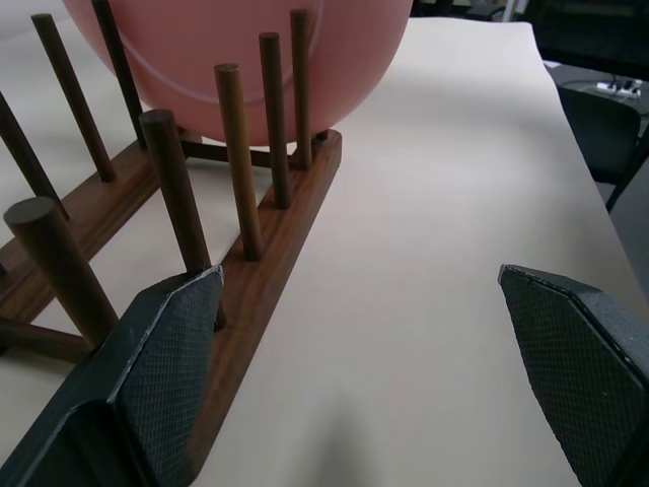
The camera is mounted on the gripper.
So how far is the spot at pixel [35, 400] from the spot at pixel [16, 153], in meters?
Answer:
Approximately 0.107 meters.
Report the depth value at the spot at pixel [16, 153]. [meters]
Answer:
It's roughly 0.175 meters from the lens.
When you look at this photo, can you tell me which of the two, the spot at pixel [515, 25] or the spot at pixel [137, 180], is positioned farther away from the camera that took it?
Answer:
The farther one is the spot at pixel [515, 25].
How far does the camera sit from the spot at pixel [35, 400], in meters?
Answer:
It's roughly 0.143 meters from the lens.
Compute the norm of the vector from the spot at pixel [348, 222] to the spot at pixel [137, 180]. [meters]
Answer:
It's about 0.123 meters.
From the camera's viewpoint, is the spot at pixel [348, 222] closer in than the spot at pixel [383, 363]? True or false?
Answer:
False
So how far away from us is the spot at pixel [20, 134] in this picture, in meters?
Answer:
About 0.173 meters from the camera.
